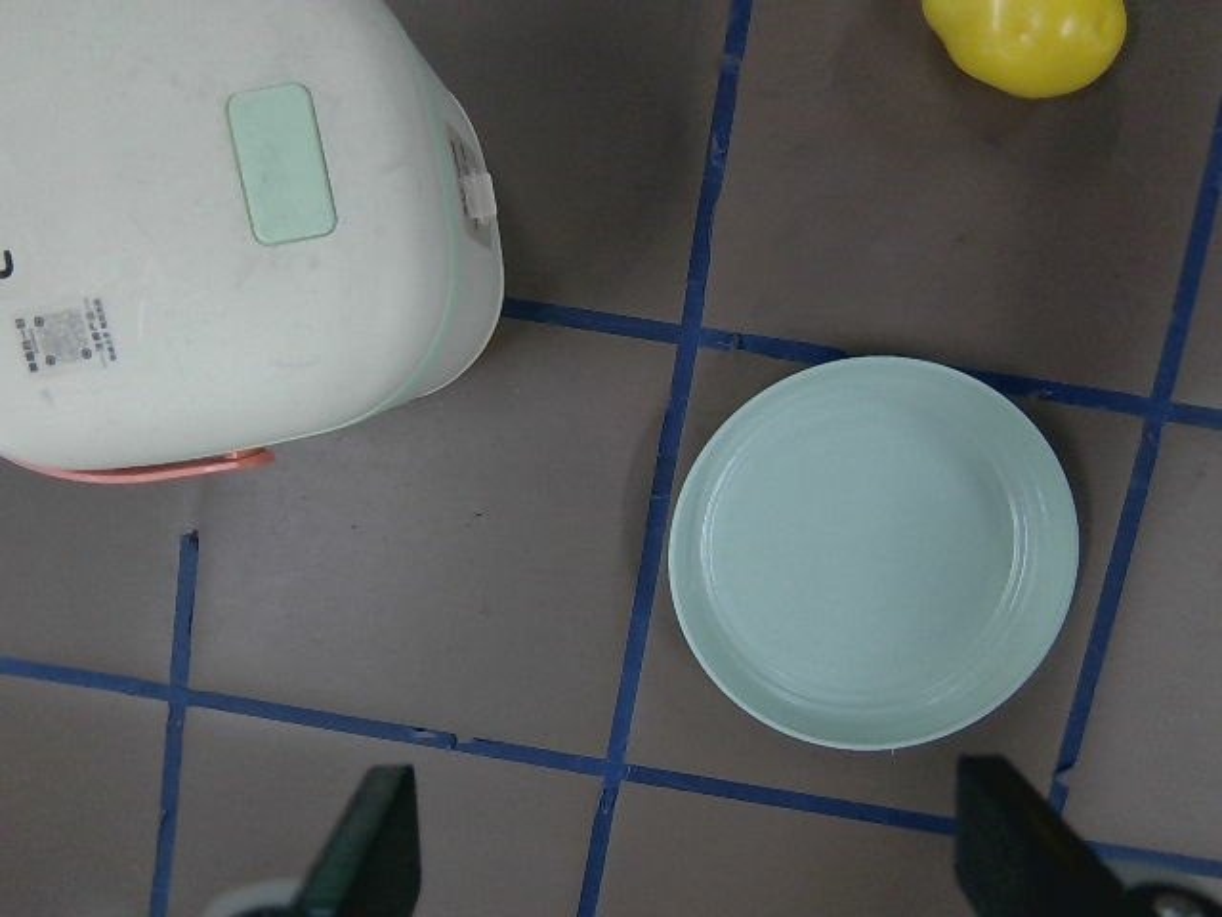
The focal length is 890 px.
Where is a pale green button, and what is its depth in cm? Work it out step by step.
Position in the image: (273, 123)
Edges: (266, 89), (298, 239)
Apparent size = √((298 - 266)² + (239 - 89)²) = 153 px
Real size ≈ 4.4 cm
Depth = focal length · real size / apparent size = 890 · 4.4 / 153 = 25.6 cm
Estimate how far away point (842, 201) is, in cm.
43.9
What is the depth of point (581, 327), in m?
0.46
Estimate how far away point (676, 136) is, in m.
0.44
